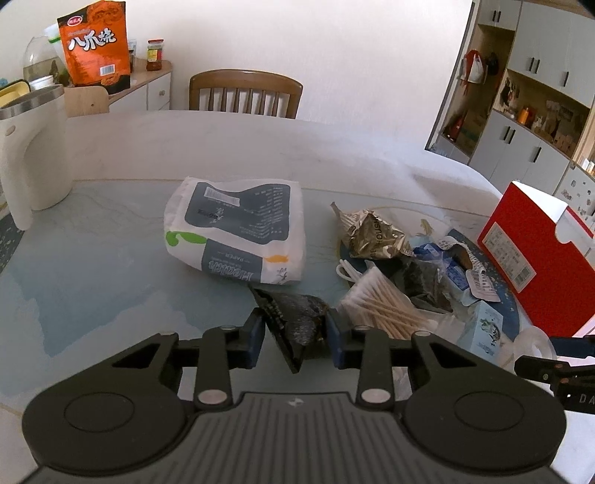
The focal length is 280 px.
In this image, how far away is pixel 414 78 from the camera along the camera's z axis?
1.06 metres

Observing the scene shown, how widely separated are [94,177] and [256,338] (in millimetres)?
342

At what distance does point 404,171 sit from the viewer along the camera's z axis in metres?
0.48

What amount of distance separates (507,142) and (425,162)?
2.08 m

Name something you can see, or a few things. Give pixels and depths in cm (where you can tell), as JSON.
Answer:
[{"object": "white tissue pack", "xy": [235, 232], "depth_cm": 22.3}, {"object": "black snack packet", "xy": [293, 323], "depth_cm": 12.8}, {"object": "white kettle", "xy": [27, 156]}, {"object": "wooden chair", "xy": [246, 81], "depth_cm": 94.8}]

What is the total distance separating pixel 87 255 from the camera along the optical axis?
207 millimetres

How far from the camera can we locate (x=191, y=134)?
427mm

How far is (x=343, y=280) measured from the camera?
0.25 meters

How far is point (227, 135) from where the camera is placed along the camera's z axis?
17.49 inches

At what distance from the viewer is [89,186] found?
279 millimetres

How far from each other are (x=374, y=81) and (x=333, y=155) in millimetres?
892

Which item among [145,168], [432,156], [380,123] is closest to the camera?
[145,168]

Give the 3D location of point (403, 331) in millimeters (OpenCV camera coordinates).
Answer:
(78, 61, 188)

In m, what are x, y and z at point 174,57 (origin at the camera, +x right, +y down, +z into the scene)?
(-0.503, -0.785, 0.883)

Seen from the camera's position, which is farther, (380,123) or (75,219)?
(380,123)

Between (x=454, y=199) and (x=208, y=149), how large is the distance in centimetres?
43.4

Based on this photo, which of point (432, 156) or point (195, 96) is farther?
point (195, 96)

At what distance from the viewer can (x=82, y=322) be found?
0.16m
